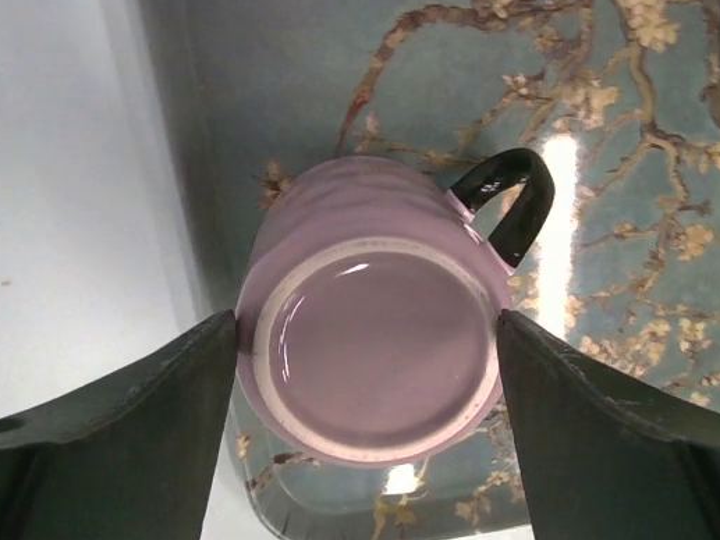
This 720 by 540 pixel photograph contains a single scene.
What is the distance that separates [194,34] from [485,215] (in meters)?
0.137

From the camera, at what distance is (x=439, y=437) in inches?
6.33

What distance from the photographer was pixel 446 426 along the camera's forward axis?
16.0 cm

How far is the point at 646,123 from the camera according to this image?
0.224 meters

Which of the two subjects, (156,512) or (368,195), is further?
(368,195)

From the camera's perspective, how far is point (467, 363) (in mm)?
155

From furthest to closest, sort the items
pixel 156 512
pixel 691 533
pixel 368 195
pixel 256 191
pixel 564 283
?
1. pixel 564 283
2. pixel 256 191
3. pixel 368 195
4. pixel 156 512
5. pixel 691 533

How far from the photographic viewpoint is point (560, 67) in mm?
215

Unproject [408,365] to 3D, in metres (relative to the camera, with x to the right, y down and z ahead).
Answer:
(0.014, 0.027, 0.156)

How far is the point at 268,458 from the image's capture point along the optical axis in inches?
10.37

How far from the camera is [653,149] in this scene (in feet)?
0.748

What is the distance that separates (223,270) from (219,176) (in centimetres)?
4.0

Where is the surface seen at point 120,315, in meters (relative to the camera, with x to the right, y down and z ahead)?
(-0.105, 0.020, 0.240)

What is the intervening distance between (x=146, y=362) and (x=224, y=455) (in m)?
0.176

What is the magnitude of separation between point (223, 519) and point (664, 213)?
10.17 inches

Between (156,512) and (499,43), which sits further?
(499,43)

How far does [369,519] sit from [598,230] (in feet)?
0.593

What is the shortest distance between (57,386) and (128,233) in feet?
0.266

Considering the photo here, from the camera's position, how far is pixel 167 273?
235 mm

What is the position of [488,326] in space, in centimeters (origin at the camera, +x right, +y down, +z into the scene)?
(3.6, 1.6, 15.1)

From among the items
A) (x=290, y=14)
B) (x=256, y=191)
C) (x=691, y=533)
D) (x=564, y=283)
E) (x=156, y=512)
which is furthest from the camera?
(x=564, y=283)

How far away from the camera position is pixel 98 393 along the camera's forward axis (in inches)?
3.63

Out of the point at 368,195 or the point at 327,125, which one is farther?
the point at 327,125
